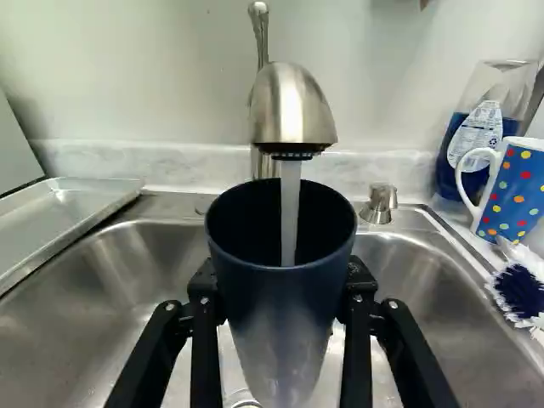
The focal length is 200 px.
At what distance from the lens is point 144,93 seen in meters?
0.382

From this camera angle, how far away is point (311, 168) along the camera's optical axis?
1.335 feet

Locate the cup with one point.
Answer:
(280, 310)

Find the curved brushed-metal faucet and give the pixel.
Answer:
[292,102]

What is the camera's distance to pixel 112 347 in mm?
295

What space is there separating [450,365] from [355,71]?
0.450 meters

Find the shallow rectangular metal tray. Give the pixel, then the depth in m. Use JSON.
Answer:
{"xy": [59, 218], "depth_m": 0.344}

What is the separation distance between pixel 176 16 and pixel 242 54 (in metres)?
0.118

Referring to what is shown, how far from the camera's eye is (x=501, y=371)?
188 millimetres

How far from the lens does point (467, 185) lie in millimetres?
334

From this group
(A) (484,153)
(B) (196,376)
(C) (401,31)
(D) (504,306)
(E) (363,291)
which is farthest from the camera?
(C) (401,31)

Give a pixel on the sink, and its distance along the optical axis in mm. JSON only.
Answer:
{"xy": [127, 289], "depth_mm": 348}

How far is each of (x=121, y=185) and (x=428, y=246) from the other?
0.567 m

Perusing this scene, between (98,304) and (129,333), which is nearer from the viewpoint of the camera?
(98,304)

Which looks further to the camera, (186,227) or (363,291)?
(186,227)

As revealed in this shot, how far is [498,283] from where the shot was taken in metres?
0.211

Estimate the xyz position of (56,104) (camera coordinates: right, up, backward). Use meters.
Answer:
(-0.463, 0.221, -0.402)

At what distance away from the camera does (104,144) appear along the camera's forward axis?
1.368 feet

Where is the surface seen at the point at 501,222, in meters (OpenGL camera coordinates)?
(0.313, -0.015, -0.278)

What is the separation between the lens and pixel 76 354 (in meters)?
0.253

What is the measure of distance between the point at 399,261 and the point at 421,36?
0.359m
